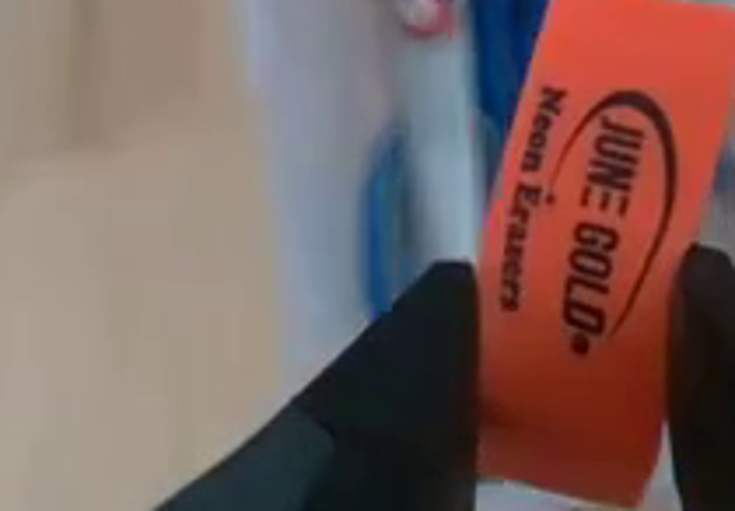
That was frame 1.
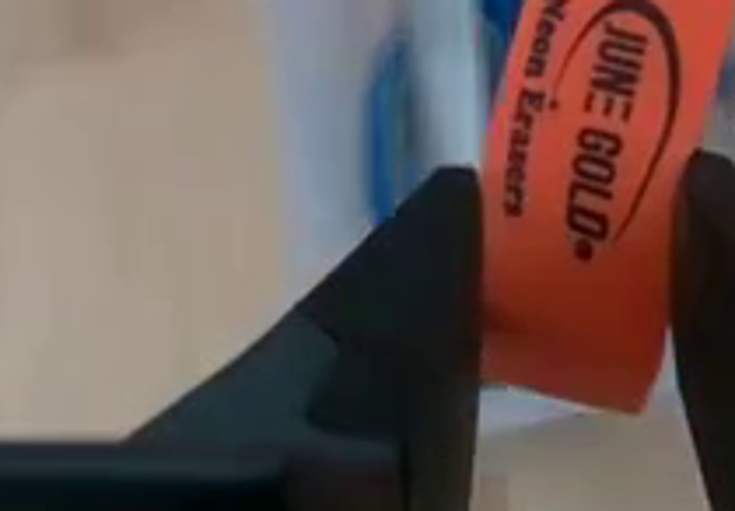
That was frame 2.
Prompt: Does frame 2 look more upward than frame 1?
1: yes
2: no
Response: 2

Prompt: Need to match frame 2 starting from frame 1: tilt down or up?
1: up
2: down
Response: 2

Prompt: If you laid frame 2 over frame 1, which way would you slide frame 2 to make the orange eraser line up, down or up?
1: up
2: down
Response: 2

